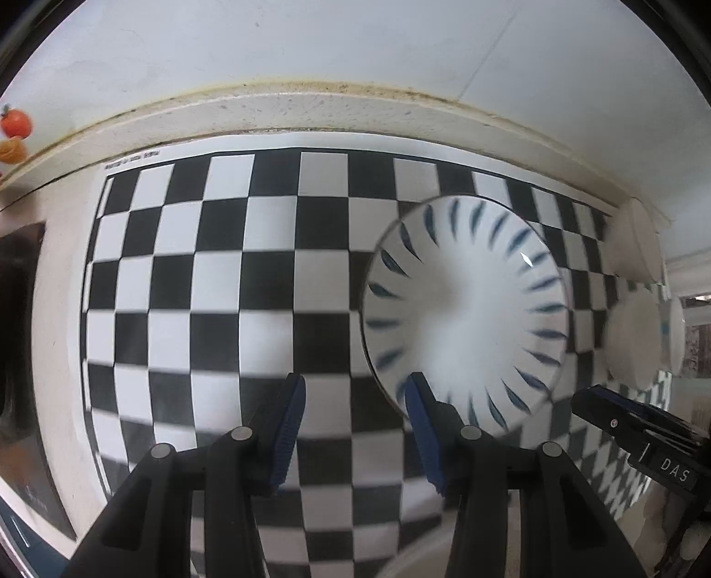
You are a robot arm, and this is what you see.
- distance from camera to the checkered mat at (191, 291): 0.175 m
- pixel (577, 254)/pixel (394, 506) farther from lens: pixel (577, 254)
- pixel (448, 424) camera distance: 0.077 m
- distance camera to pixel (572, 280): 0.239 m
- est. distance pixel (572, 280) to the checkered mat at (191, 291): 0.357 m
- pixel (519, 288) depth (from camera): 0.217 m
